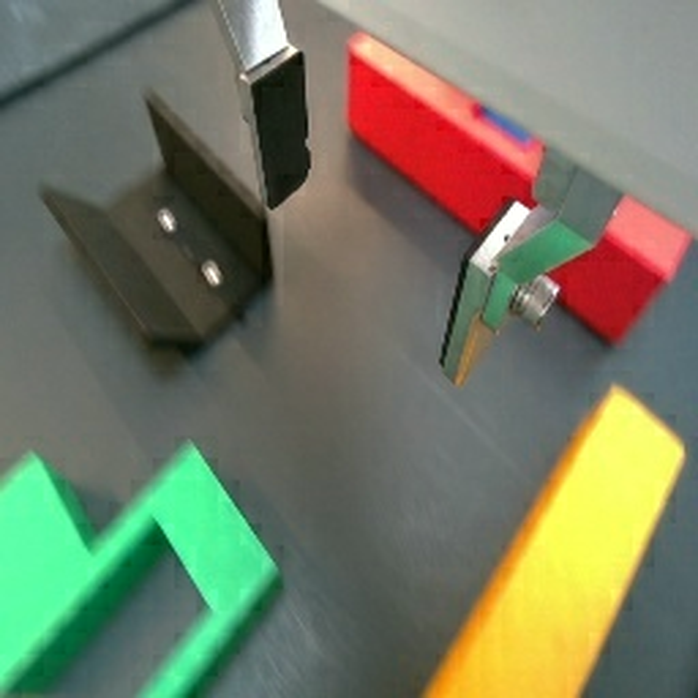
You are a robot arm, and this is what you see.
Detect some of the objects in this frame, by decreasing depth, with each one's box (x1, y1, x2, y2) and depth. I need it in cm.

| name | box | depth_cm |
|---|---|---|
| black metal bracket | [41, 93, 273, 349] | 28.7 |
| red block | [349, 35, 690, 341] | 28.7 |
| green block | [0, 444, 281, 698] | 17.8 |
| yellow block | [425, 387, 684, 698] | 17.0 |

